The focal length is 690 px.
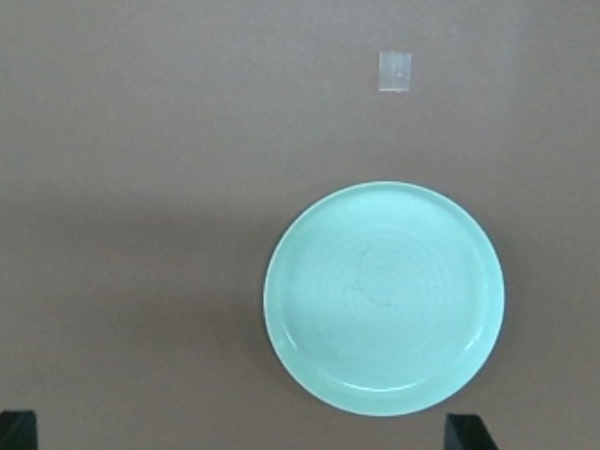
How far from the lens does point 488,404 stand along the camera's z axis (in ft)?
1.860

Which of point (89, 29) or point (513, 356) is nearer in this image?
point (89, 29)

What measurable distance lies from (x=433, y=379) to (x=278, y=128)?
0.761ft

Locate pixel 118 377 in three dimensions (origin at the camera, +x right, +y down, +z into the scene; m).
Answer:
(-0.145, 0.122, 0.559)

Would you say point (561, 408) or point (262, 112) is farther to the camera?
point (561, 408)

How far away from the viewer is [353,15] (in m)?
0.510

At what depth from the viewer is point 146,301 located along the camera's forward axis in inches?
21.57

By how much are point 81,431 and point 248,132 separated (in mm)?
277

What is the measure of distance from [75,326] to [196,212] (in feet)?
0.439

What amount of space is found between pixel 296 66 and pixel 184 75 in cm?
8.6

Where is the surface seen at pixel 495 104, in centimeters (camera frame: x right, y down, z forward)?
(14.9, -9.3, 52.4)

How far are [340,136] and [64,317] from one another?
260 millimetres

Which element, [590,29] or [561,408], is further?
[561,408]

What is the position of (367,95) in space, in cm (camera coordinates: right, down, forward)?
(5.1, -9.9, 52.1)

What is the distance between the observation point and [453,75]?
0.519 m

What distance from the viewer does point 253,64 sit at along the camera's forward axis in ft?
1.692

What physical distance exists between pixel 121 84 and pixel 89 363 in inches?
8.79

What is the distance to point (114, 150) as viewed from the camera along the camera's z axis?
526 millimetres

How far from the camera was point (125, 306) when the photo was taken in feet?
1.799

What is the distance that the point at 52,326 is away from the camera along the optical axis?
21.67 inches

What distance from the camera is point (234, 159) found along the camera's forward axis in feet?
1.734
